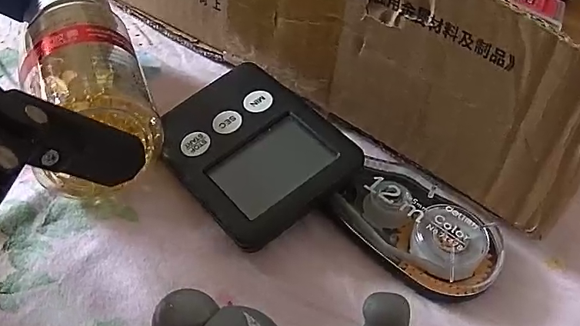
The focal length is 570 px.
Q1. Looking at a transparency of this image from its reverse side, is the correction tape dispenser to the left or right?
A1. left

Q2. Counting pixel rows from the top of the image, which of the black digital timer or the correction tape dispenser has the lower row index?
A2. the black digital timer

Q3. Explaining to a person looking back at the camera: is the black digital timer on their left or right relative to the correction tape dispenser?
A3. right

